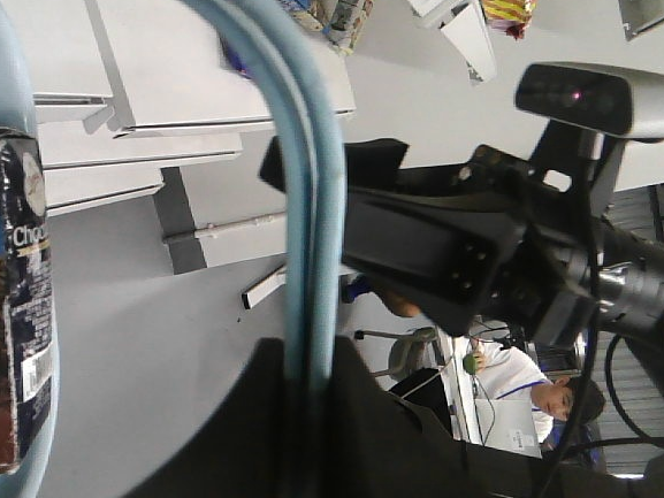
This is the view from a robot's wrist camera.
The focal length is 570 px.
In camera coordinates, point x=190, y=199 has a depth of 1.6 m.
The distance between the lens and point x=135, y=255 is 1.6 m.
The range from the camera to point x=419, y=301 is 0.2 m.
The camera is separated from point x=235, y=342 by 2.0 m.
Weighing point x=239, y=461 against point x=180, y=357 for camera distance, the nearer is point x=239, y=461.
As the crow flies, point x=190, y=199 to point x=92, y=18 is 1.2 m.
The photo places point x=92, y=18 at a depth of 0.5 m.
